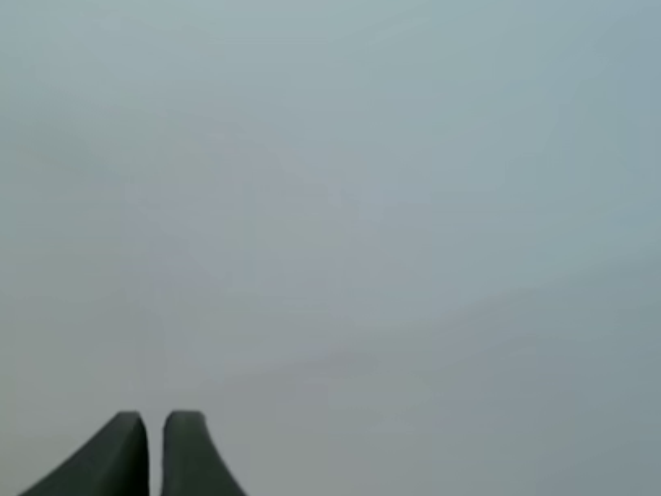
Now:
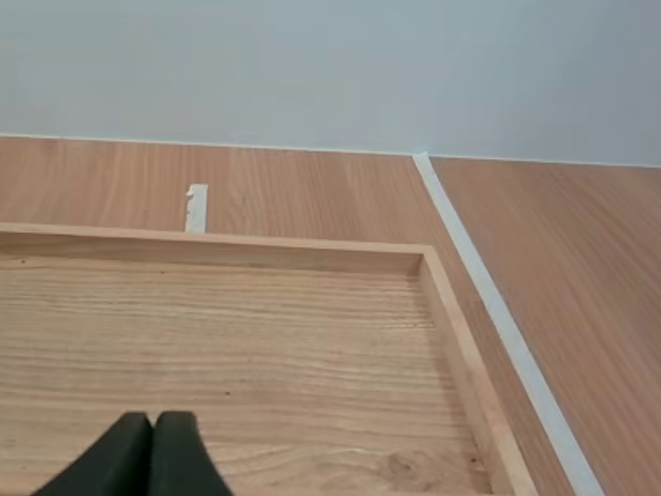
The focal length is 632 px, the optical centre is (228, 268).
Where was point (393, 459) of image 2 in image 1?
out of view
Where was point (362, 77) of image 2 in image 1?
out of view
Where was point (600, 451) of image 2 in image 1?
out of view
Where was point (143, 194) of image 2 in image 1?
out of view
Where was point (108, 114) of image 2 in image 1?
out of view
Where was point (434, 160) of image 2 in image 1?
out of view
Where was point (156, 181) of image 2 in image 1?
out of view
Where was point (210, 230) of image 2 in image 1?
out of view
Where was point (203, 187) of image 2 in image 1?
out of view
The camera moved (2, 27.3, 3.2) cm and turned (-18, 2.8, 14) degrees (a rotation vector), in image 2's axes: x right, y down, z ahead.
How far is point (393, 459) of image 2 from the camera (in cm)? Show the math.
In image 1: out of view, so can't triangulate
Depth by eye ≈ 24.7 cm
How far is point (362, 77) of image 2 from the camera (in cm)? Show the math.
In image 1: out of view, so can't triangulate
Depth by eye ≈ 43.5 cm
